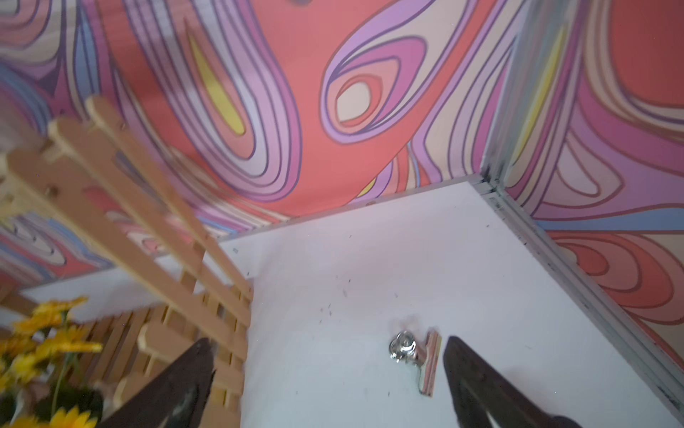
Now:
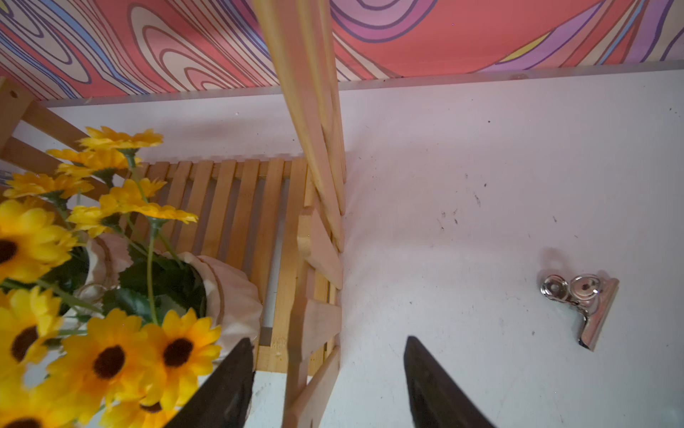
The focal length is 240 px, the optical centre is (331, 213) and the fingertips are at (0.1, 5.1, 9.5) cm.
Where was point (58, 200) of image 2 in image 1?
[5, 359]
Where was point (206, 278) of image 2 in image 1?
[106, 397]
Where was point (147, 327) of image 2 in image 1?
[40, 424]
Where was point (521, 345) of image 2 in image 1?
[379, 406]
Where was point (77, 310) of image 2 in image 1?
out of view
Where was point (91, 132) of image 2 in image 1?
[43, 303]
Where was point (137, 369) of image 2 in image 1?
out of view
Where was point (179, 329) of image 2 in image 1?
[63, 424]
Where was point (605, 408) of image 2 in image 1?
out of view
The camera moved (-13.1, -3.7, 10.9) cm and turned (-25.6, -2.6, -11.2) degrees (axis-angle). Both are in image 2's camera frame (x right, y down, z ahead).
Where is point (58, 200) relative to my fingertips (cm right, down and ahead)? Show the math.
Same point in image 1: (5, 359)
Lens distortion: small, but non-square pixels can throw off triangulation
Depth by eye ≈ 14.8 cm
Right of the camera = (x − centre x) × depth ÷ focal length = (58 − 331) × 14.8 ÷ 240 = -16.8 cm
Down from the camera = (y − centre y) × depth ÷ focal length = (200 − 213) × 14.8 ÷ 240 = -0.8 cm
From the fingertips = (right, down, depth) − fingertips = (-16.8, -0.8, 14.8) − (0.1, 5.1, 9.5) = (-16.9, -5.9, 5.3) cm
Between the fingers? no
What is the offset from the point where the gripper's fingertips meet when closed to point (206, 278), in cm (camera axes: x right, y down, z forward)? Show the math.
Same point in image 1: (106, 397)
Lens distortion: small
Without the rotation = (106, 397) rotated by (25.6, 2.6, 11.2) degrees = (143, 226)
Shift in x = 143 − 206 = -63 px
Pixels from centre = 143 − 331 = -188 px
Depth = (focal length × move right − pixels from centre × move ahead) ÷ shift = (240 × (-13.1) − (-188) × 10.9) ÷ (-63) = (-3144 − (-2049.2)) ÷ (-63) = -1094.8 ÷ (-63) = 17.4 cm
Right of the camera ≈ -9.1 cm
Down from the camera ≈ 4.4 cm
From the fingertips = (right, down, depth) − fingertips = (-9.1, 4.4, 17.4) − (0.1, 5.1, 9.5) = (-9.2, -0.7, 7.9) cm
Between the fingers? no
